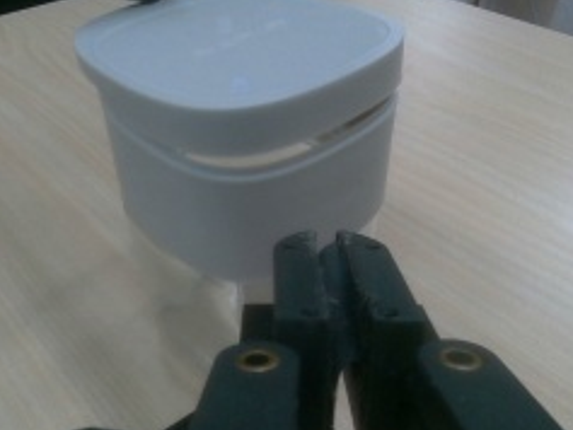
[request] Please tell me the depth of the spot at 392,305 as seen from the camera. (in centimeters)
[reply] Somewhere near 7.8 cm.
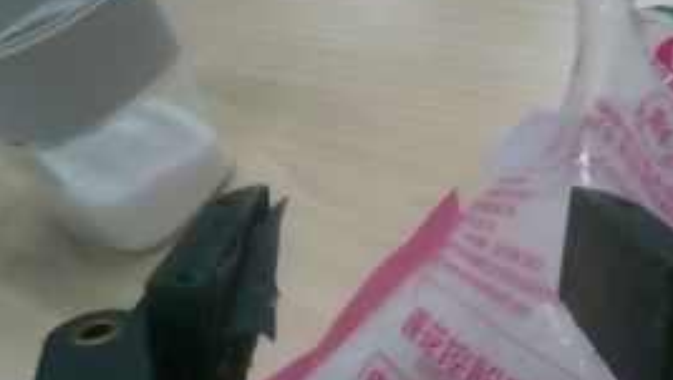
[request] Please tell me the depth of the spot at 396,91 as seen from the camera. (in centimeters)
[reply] Somewhere near 29.2 cm.
